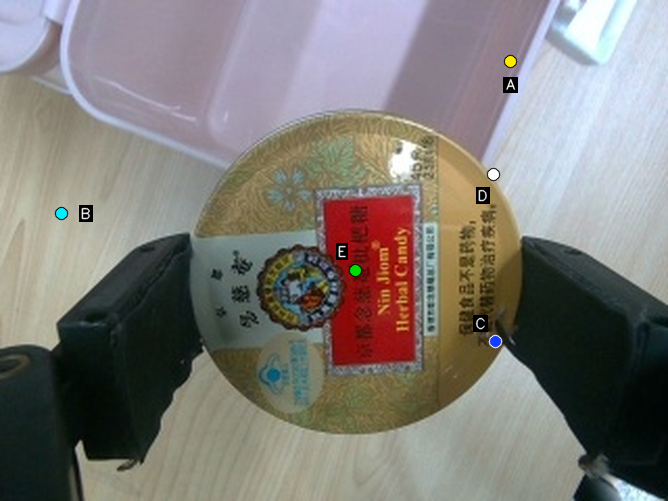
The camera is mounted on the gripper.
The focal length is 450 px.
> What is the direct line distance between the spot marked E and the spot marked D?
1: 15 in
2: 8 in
2: 8 in
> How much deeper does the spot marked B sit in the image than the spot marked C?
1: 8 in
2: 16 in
1: 8 in
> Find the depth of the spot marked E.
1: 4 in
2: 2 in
1: 4 in
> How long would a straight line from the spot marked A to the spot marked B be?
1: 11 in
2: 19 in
1: 11 in
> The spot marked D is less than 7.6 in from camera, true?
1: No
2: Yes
1: No
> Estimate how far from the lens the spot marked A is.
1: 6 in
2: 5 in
1: 6 in
